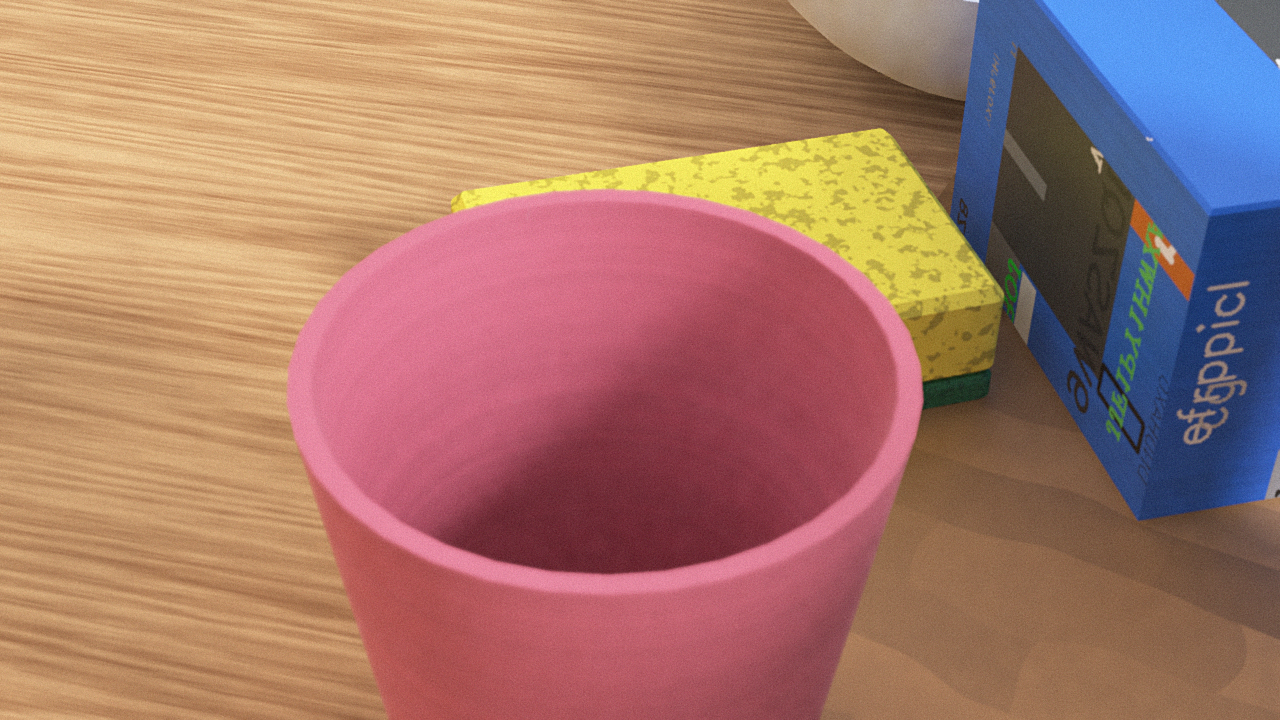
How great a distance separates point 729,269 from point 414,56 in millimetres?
208

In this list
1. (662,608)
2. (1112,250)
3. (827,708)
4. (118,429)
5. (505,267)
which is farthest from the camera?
(118,429)

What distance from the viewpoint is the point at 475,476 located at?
293 mm

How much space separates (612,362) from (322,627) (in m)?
0.073

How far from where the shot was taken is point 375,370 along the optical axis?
0.884 ft

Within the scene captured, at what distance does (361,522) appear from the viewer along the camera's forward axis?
0.228 meters

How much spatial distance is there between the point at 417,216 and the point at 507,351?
136mm

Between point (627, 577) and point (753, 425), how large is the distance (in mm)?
70

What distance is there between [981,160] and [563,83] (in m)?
0.110

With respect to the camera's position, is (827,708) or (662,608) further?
(827,708)

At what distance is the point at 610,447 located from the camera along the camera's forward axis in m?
0.299

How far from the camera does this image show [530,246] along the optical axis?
28.0 centimetres

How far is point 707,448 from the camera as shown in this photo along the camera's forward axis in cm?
29.5

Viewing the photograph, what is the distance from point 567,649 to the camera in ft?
0.747

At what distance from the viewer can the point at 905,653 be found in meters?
0.322

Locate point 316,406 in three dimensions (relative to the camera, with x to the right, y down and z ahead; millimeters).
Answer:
(-40, 6, 247)

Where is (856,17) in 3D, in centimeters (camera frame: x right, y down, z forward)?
(4.5, -7.2, 41.8)

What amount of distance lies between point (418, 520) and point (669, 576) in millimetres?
73

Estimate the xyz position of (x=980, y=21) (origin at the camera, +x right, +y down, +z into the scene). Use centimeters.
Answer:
(6.5, -6.5, 38.3)

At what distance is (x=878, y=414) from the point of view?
25.7 cm

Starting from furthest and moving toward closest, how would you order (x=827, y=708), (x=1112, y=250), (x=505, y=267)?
1. (x=1112, y=250)
2. (x=827, y=708)
3. (x=505, y=267)

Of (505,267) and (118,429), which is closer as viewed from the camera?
(505,267)

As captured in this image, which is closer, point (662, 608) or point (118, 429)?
point (662, 608)
